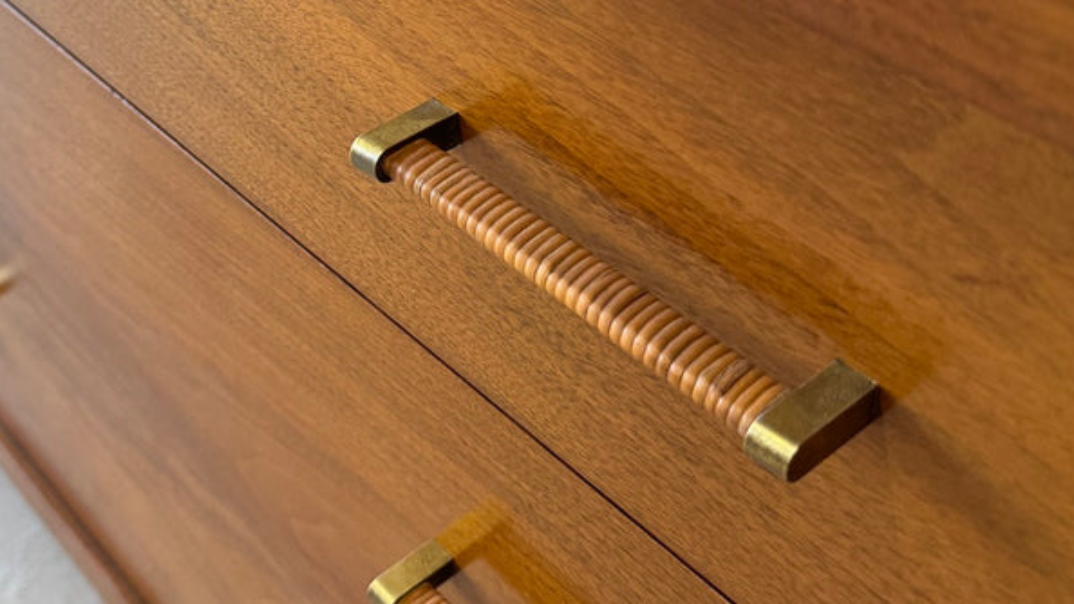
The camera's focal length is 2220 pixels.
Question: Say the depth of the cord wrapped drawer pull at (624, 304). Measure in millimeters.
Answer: 423

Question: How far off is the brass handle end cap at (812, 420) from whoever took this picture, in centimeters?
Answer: 39.7

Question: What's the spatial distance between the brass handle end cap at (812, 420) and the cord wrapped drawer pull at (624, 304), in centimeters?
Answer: 4.5

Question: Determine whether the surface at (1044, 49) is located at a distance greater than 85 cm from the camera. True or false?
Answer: False

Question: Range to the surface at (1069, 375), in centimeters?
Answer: 37.5

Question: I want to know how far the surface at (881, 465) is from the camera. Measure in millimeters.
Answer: 412

